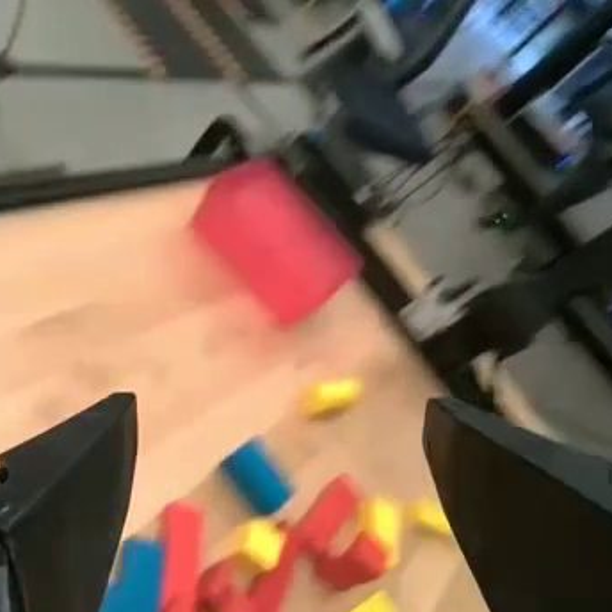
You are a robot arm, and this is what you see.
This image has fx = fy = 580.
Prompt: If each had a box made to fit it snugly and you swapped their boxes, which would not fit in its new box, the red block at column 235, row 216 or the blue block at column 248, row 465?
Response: the red block

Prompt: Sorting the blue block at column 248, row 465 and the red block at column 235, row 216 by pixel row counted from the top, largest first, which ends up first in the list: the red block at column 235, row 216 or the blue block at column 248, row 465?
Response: the blue block

